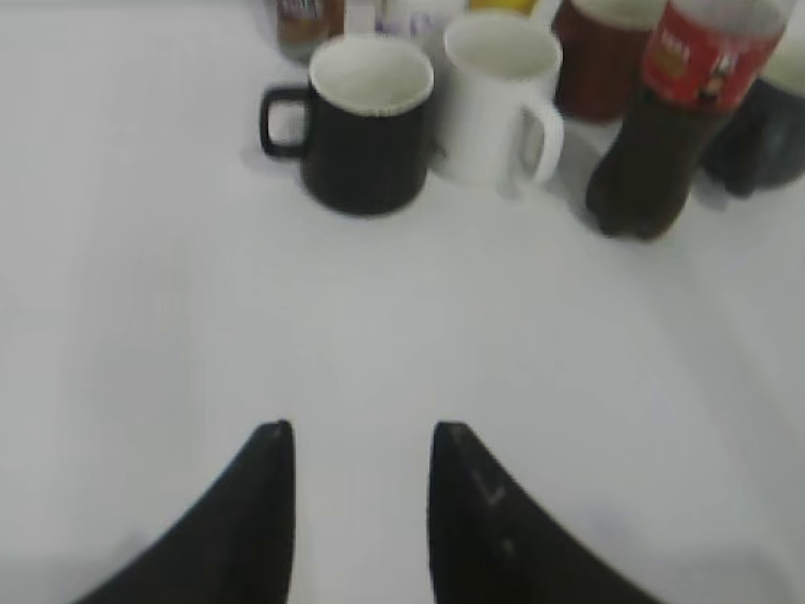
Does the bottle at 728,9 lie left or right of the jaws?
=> Pretty sure it's right.
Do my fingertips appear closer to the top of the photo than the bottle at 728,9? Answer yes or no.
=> No.
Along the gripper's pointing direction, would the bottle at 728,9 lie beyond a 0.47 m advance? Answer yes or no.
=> no
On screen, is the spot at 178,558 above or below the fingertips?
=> In the shot, the spot at 178,558 is below the fingertips.
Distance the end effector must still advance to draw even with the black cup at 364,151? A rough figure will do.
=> The black cup at 364,151: 35 cm.
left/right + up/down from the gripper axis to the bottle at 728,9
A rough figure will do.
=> Move 19 cm to the right and 7 cm up.
